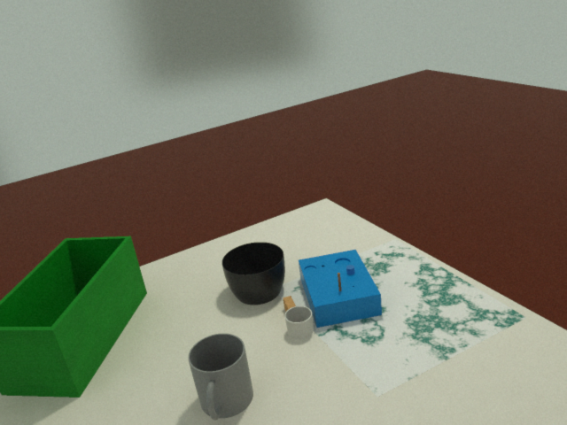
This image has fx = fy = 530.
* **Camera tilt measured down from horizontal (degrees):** 26
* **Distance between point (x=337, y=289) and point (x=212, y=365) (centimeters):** 29
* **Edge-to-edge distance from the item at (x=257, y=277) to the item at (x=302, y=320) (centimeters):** 8
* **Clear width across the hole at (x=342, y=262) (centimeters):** 3
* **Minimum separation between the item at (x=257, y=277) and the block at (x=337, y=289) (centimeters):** 3
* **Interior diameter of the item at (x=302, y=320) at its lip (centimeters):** 5
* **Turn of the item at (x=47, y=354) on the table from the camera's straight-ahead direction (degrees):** 12
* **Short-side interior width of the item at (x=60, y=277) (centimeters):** 14
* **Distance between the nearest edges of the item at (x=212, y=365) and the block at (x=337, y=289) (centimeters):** 18
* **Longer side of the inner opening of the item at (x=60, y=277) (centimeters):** 30
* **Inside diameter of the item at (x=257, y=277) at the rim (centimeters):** 13
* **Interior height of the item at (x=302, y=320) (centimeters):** 4
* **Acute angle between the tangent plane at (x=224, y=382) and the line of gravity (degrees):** 0
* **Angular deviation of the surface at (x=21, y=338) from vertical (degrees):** 0
